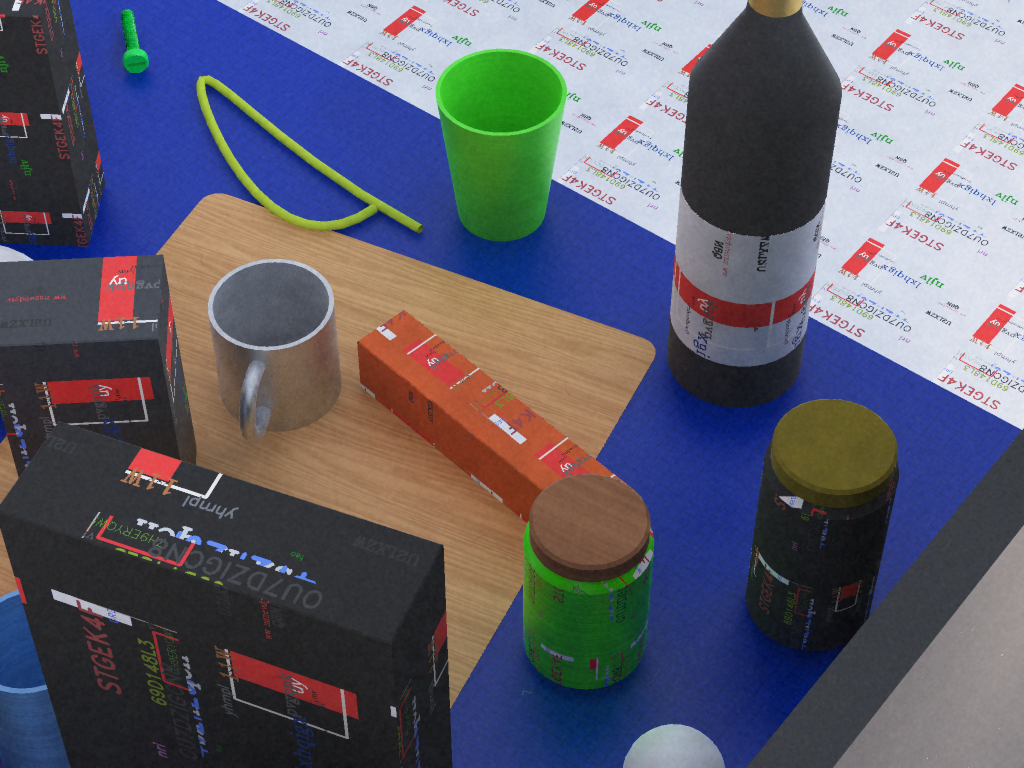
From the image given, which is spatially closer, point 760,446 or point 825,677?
point 825,677

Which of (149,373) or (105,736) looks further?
(149,373)

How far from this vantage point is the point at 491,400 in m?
1.32

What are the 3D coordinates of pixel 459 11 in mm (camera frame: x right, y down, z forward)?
(-73, -517, 2979)

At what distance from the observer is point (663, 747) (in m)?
1.15

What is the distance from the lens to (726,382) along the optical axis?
1.36 meters

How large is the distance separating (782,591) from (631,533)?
0.360ft

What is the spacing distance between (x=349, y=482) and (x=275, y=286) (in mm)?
138

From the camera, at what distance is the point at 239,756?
1.06 metres

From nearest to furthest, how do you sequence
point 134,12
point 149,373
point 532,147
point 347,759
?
point 347,759 → point 149,373 → point 532,147 → point 134,12

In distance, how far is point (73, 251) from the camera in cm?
147.4

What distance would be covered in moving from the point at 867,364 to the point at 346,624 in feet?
1.89

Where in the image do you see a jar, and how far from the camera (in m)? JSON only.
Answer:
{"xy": [821, 523], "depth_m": 1.159}

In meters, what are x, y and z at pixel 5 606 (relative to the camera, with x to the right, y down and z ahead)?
(-0.272, 0.119, 1.151)

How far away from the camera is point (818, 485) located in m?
1.15

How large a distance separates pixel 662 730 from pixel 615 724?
6.7cm

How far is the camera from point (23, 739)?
114.3 cm

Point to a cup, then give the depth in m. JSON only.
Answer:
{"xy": [501, 163], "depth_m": 1.412}

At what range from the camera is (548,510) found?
117.5 cm
